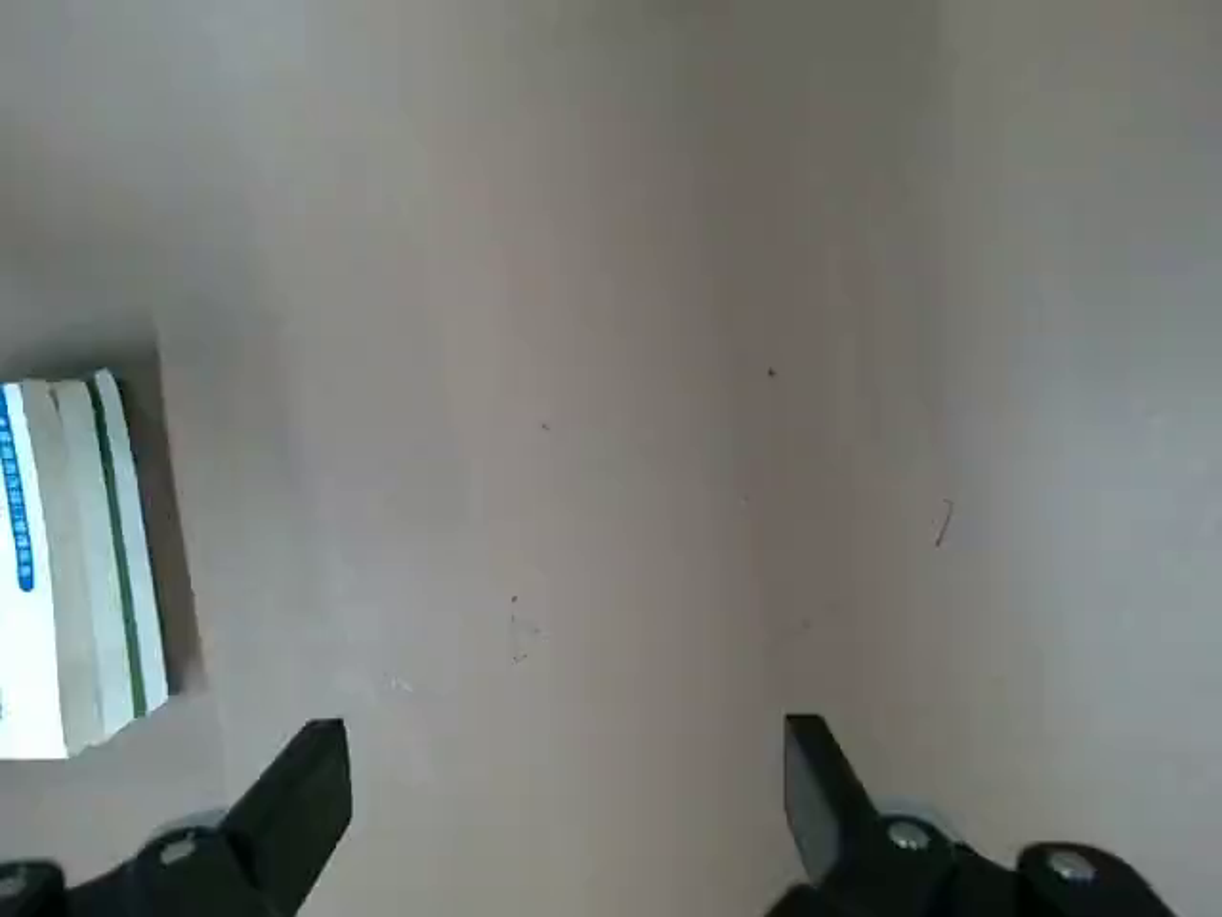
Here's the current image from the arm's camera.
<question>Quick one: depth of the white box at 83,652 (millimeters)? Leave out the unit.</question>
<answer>335</answer>
